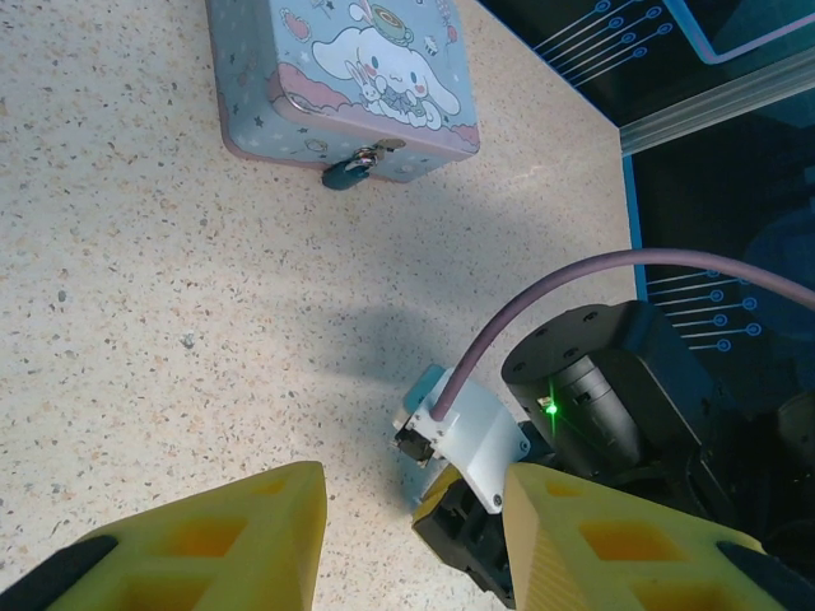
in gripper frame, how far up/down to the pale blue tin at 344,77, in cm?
Move the gripper 6.0 cm up.
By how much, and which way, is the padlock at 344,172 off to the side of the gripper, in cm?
From here, 5.1 cm to the left.
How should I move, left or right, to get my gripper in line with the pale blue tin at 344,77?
Left.
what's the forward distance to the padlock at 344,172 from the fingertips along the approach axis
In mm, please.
283 mm along the approach axis.
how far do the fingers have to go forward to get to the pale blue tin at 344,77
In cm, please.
Around 25.0 cm to go.
